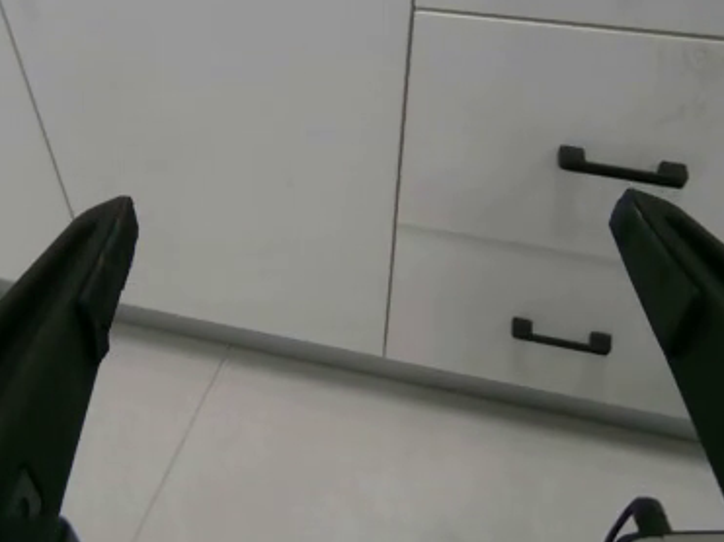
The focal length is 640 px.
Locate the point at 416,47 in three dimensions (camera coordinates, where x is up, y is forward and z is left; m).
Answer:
(0.182, 0.523, -0.043)

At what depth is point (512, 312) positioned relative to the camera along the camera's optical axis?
0.688 metres

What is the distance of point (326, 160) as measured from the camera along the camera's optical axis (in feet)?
2.000

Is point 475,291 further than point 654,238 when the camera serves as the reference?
Yes

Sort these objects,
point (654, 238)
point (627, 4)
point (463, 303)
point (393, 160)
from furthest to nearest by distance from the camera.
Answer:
point (463, 303)
point (393, 160)
point (627, 4)
point (654, 238)

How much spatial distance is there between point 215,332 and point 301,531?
0.282 metres

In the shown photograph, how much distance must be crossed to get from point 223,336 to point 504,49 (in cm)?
54.4

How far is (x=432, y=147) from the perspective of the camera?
579 millimetres

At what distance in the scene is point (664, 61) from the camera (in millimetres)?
492

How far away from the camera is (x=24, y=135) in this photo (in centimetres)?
66.6

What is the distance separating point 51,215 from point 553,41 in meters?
0.578

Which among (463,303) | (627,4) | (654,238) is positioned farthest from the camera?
(463,303)

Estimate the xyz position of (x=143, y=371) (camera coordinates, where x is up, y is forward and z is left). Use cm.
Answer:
(-13.5, 85.5, 29.6)

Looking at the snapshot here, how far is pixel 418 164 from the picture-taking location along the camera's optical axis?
59.2cm

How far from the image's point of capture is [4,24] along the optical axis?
585mm

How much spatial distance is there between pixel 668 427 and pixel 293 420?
1.503 feet

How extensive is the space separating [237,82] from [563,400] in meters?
0.543

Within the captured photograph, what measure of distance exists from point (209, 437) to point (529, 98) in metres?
0.552

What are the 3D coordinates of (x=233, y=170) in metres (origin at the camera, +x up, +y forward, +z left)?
(0.100, 0.639, 0.131)

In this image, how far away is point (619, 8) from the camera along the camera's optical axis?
47.4 cm

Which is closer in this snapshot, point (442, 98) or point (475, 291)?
point (442, 98)

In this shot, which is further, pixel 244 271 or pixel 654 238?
pixel 244 271

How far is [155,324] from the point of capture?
0.884 meters
